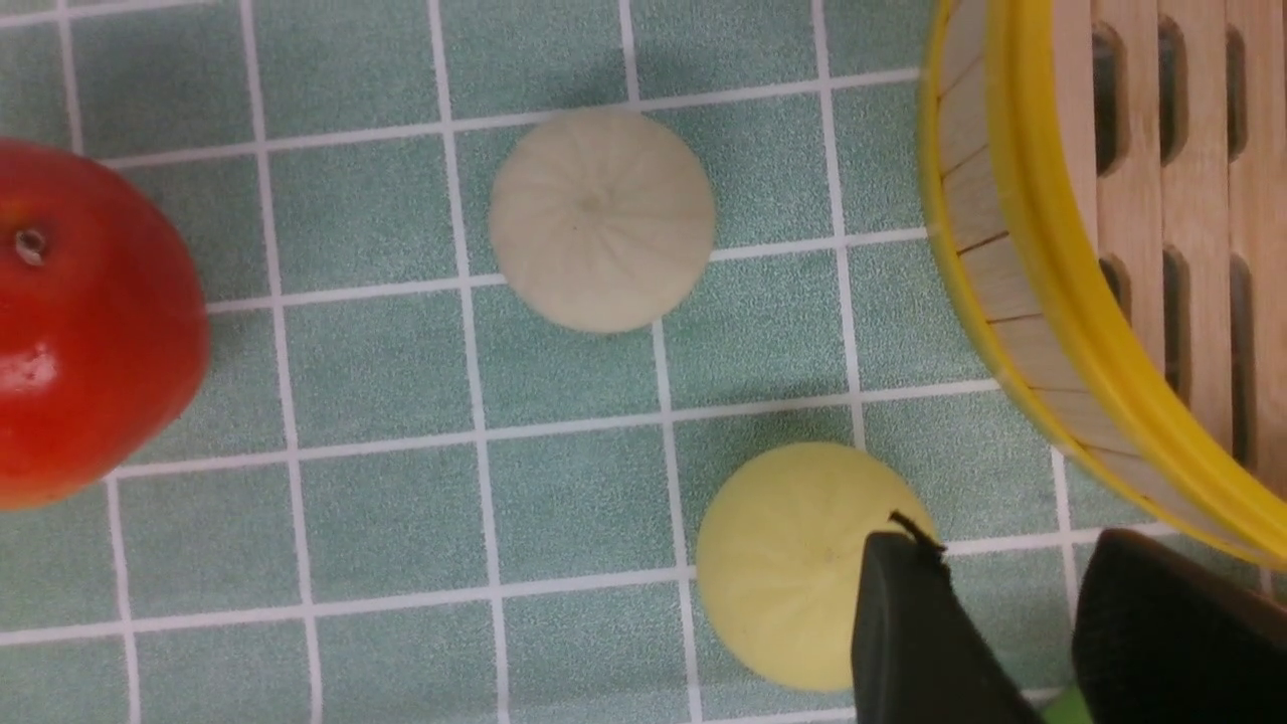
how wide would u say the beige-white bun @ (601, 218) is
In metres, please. About 0.050 m across.
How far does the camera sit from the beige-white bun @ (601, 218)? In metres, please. The beige-white bun @ (601, 218) sits about 0.190 m away.
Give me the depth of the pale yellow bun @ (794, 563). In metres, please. 0.187 m from the camera.
